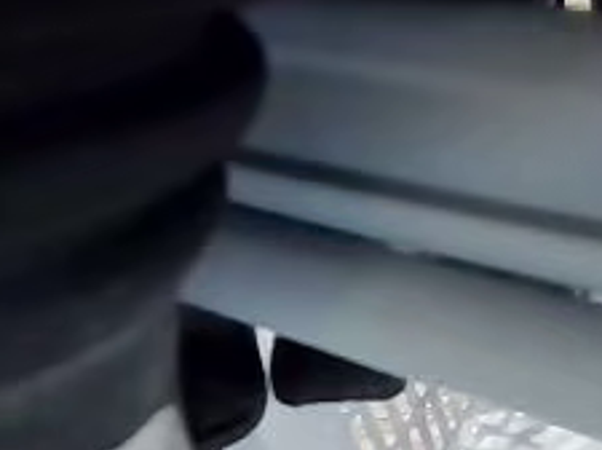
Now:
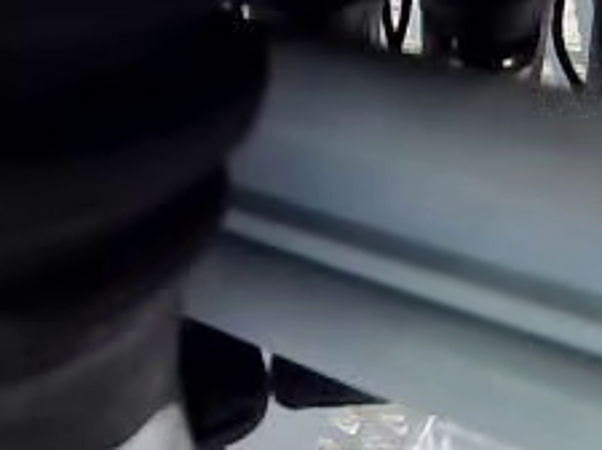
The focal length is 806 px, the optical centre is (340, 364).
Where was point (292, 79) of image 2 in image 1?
on the gripper
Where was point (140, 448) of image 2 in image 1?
on the gripper
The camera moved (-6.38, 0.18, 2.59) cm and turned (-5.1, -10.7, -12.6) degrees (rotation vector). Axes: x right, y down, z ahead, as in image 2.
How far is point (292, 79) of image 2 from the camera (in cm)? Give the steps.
Match in image 1: it moves with the camera, so can't triangulate
Depth ≈ 6.8 cm
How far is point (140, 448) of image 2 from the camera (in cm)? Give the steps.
Match in image 1: it moves with the camera, so can't triangulate
Depth ≈ 7.6 cm
